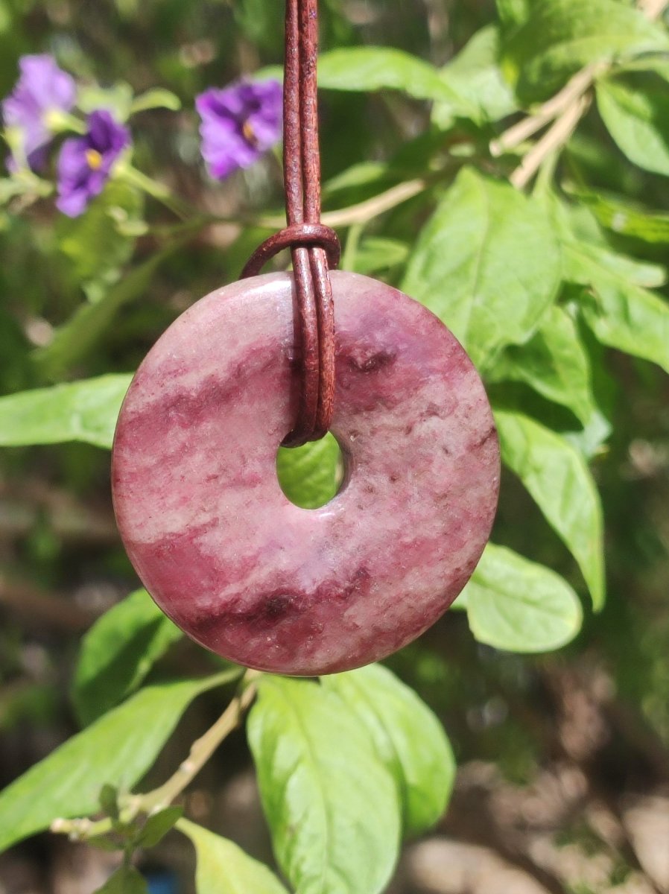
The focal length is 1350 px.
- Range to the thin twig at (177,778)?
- 16.9 centimetres
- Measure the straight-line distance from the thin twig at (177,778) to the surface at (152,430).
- 5.6 centimetres
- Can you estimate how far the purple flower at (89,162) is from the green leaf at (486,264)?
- 7.1 centimetres
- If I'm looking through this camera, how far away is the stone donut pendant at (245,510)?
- 13.4 centimetres
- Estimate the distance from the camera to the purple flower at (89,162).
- 20.6 centimetres
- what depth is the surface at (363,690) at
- 18.8 centimetres
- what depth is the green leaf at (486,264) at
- 16.7 centimetres
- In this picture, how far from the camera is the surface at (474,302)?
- 16.5 centimetres
